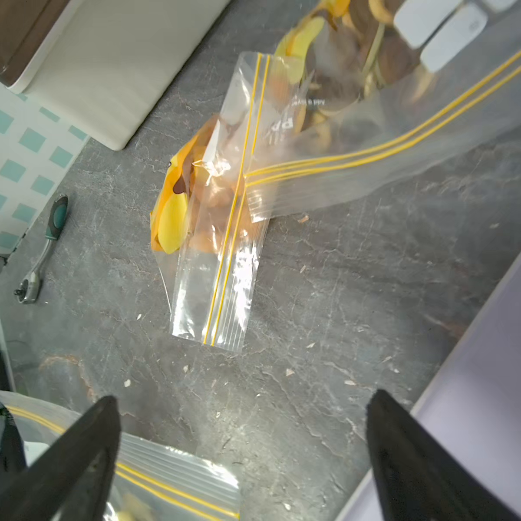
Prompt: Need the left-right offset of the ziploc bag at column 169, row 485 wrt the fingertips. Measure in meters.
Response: 0.037 m left.

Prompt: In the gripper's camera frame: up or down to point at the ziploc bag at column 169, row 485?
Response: Down.

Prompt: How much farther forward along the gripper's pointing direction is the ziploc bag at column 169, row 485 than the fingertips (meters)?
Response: Approx. 0.022 m.

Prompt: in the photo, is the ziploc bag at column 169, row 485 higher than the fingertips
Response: No.

